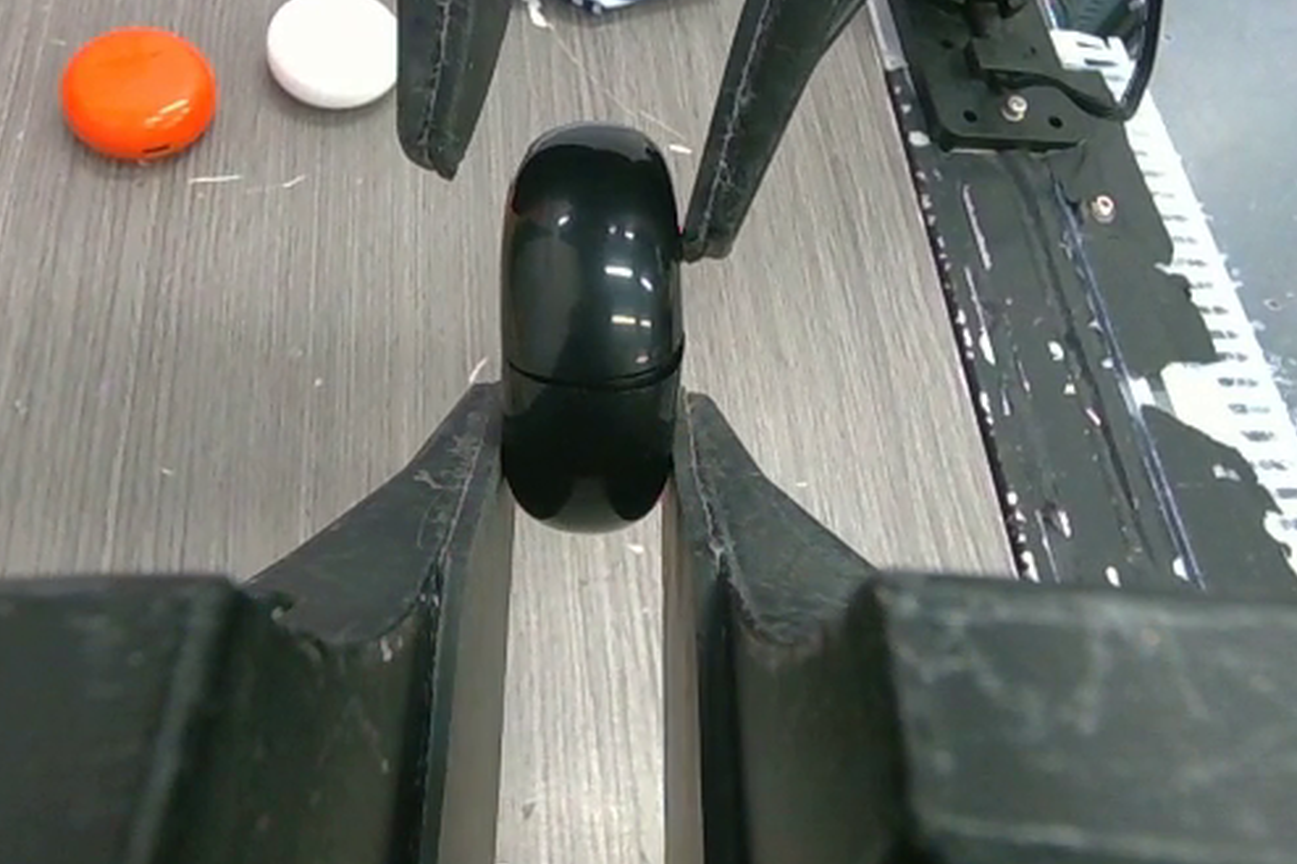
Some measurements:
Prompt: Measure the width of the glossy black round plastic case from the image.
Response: The glossy black round plastic case: about 2.0 cm.

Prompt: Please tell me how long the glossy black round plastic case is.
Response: 4.8 cm or so.

